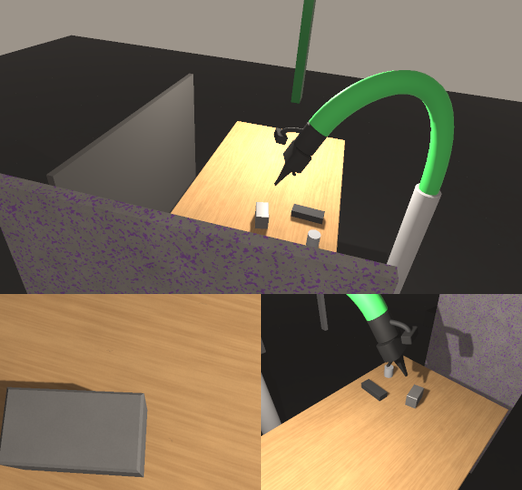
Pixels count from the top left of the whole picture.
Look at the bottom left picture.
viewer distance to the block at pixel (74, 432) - 9 in
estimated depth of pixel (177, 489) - 10 in
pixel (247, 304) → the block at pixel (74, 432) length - 5 in
